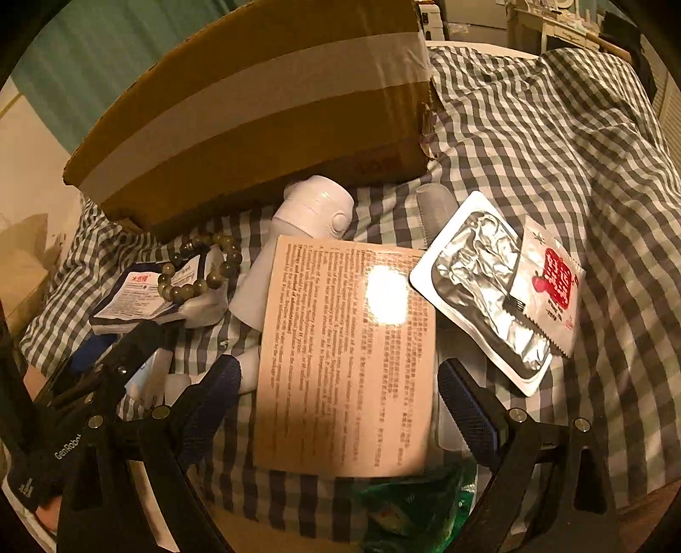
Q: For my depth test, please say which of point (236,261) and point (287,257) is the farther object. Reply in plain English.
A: In this photo, of point (236,261) and point (287,257), the more distant one is point (236,261).
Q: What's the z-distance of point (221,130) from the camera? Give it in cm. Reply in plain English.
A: Point (221,130) sits 12 cm from the camera.
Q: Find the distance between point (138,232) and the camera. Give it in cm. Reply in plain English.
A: The picture puts point (138,232) at a depth of 19 cm.
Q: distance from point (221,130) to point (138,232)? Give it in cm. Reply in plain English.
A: Point (221,130) and point (138,232) sit about 15 cm from each other.
